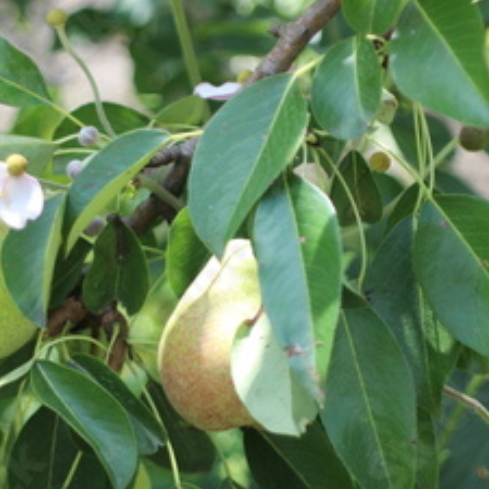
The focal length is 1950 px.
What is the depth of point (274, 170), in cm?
71.1
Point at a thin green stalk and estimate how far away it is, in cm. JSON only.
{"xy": [179, 11], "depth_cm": 93.0}
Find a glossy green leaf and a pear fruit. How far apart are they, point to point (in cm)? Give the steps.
Glossy green leaf: pixel (301, 272), depth ~ 69.2 cm
Pear fruit: pixel (211, 340), depth ~ 77.3 cm
Difference in the image plane ~ 4.5 cm
Depth difference = 77.3 - 69.2 = 8.1 cm
Distance = sqrt(difference in the image plane**2 + depth difference**2) = sqrt(4.5**2 + 8.1**2) = 9.3 cm
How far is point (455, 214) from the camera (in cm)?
76.4
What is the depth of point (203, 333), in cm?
77.6
